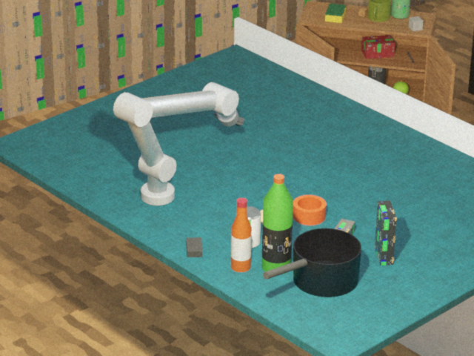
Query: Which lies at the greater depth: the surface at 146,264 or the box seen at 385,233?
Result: the surface at 146,264
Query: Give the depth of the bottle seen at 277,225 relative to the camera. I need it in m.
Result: about 4.99 m
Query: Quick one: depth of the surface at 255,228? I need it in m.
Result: about 5.17 m
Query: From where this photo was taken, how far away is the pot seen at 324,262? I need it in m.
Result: about 5.13 m
